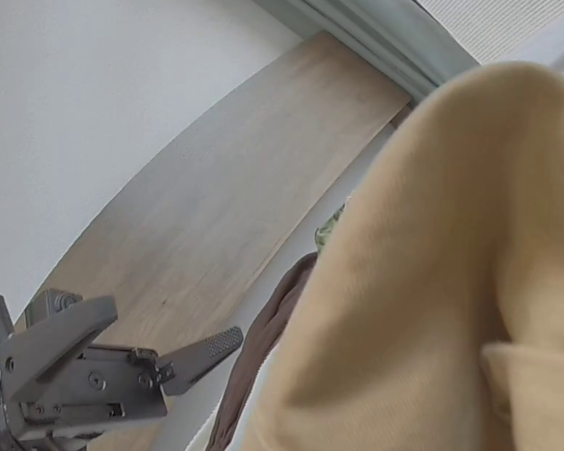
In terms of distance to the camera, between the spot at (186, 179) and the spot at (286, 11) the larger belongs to the spot at (286, 11).
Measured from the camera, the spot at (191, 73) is one thousand two hundred twenty-three millimetres away.
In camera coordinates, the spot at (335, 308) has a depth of sixty-three millimetres.
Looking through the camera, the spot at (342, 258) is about sixty-five millimetres away.
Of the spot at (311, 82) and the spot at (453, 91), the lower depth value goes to the spot at (453, 91).
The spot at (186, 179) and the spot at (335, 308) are nine hundred eighty millimetres apart.
